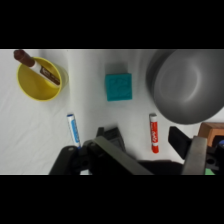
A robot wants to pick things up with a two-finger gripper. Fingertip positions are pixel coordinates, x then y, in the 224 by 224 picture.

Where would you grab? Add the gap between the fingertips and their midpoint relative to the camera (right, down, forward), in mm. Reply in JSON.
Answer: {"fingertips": [[146, 135], [160, 133]], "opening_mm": 39, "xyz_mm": [120, 60, 354]}

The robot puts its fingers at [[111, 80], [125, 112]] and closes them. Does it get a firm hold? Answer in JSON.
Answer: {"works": false, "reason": "finger_hits_object"}

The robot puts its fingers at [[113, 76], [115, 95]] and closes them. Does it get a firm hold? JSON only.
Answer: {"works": false, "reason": "too_narrow"}

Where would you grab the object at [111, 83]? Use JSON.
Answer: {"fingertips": [[101, 87], [134, 85]]}

